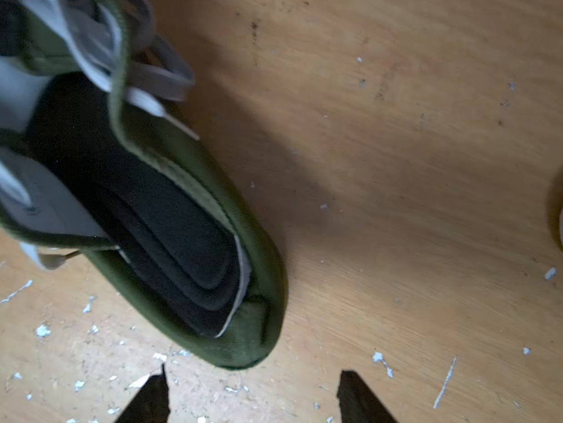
Operator: Let me know the depth of the spot at (514,273). (Unit: centimetres)
Robot: 20.1
Operator: Does the gap between the lens and the spot at (421,339) exceed 50 cm?
Robot: no
Operator: what is distance of the spot at (362,243) to the camera
(Unit: centimetres)
Robot: 19.6
Operator: Next, the distance between the spot at (514,273) and the spot at (422,385). (Unit: centimetres)
Robot: 8.3
Operator: Roughly how far is the spot at (421,339) from the spot at (33,6) in the actual scene? (Unit: centimetres)
Robot: 24.9
Operator: Compared with the spot at (203,176), is the spot at (422,385) closer to the camera?
Robot: no
